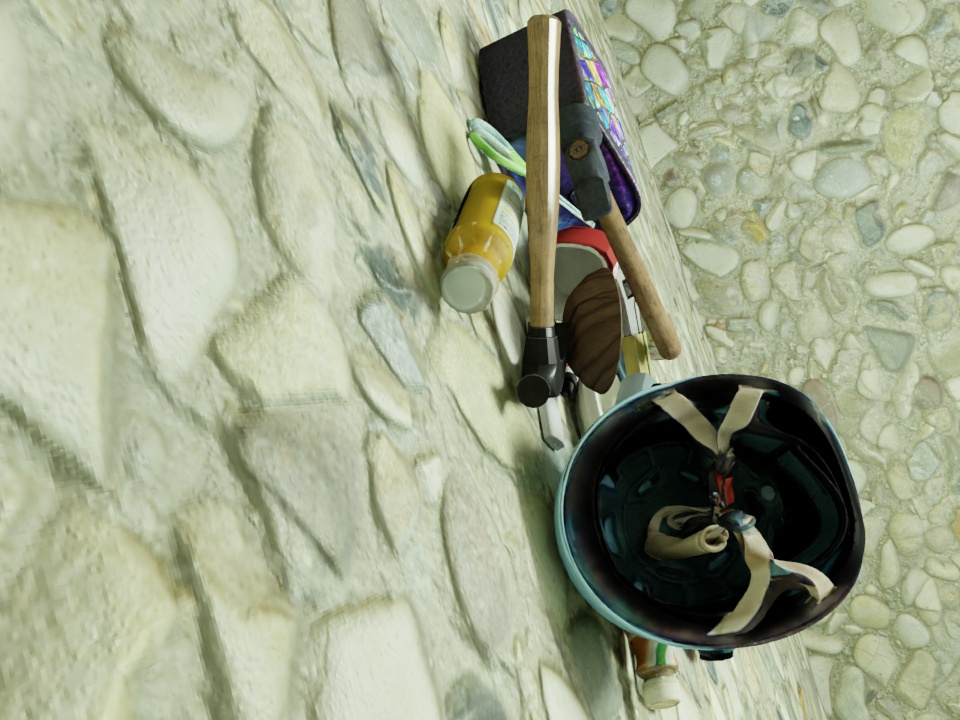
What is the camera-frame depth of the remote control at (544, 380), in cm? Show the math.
Opposite edges: (552, 326), (552, 450)
Actual span parallel to the image plane ≈ 11.5 cm
Apparent span = 450 − 326 = 124 px
Focal length ≈ 920 px
Depth = focal length × actual span / apparent span = 920 × 11.5 / 124 = 85.3 cm
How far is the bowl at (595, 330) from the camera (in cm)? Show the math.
Opposite edges: (598, 269), (598, 393)
Actual span parallel to the image plane ≈ 11.7 cm
Apparent span = 393 − 269 = 124 px
Depth = focal length × actual span / apparent span = 920 × 11.7 / 124 = 86.8 cm
